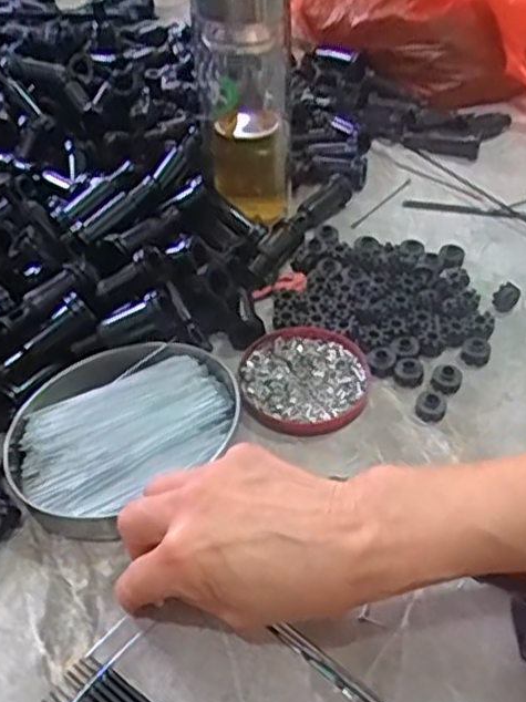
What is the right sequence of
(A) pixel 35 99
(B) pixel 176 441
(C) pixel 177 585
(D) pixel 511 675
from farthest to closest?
(A) pixel 35 99 > (B) pixel 176 441 > (D) pixel 511 675 > (C) pixel 177 585

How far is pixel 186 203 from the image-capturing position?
0.525 meters

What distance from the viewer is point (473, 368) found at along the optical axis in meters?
0.480

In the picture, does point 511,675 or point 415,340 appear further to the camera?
point 415,340

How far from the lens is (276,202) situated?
59.3cm

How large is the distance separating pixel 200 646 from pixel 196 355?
0.590 ft

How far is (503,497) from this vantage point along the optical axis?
30.2cm

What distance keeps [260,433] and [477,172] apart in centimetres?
32.9

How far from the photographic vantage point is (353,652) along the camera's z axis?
34.9 cm

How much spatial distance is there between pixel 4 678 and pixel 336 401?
0.777ft

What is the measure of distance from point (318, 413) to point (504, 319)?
0.158m

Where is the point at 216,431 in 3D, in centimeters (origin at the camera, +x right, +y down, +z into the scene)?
(-2.7, 4.7, 43.3)

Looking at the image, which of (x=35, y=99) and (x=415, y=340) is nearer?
(x=415, y=340)

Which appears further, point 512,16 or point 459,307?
point 512,16

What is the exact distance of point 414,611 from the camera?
360 millimetres

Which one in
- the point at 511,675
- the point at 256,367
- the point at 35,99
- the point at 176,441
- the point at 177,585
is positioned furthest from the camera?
the point at 35,99

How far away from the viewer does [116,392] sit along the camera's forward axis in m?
0.451

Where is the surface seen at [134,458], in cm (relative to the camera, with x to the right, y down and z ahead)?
(-7.2, 6.1, 41.8)

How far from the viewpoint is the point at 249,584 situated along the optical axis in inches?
11.69

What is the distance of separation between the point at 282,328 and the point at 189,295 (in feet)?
0.209

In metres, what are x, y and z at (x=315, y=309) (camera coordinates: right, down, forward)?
(0.036, -0.027, 0.511)

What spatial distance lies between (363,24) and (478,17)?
0.101m

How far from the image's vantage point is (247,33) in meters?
0.499
